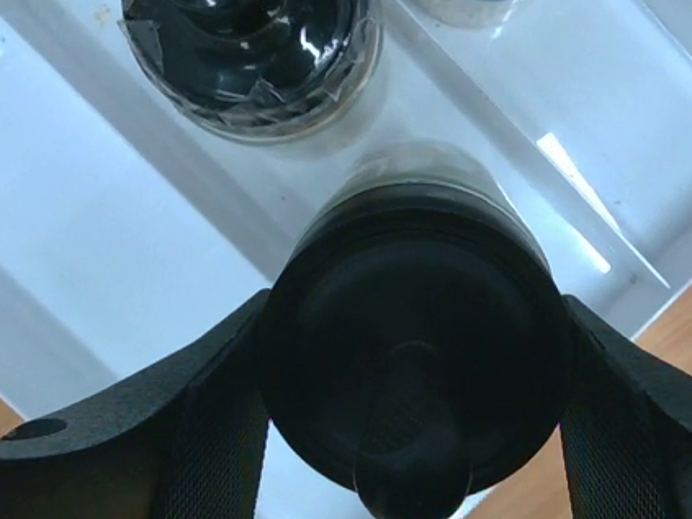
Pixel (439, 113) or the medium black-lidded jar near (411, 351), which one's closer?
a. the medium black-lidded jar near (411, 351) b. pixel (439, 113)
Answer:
a. the medium black-lidded jar near (411, 351)
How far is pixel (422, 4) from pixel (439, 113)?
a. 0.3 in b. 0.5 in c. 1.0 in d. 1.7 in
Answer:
d. 1.7 in
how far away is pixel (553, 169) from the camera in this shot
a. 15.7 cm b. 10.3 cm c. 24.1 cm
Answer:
c. 24.1 cm
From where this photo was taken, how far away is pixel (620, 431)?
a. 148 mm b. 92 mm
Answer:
b. 92 mm
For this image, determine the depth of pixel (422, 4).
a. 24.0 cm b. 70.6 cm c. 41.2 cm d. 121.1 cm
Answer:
a. 24.0 cm
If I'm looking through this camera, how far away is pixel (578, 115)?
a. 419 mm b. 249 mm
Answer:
b. 249 mm
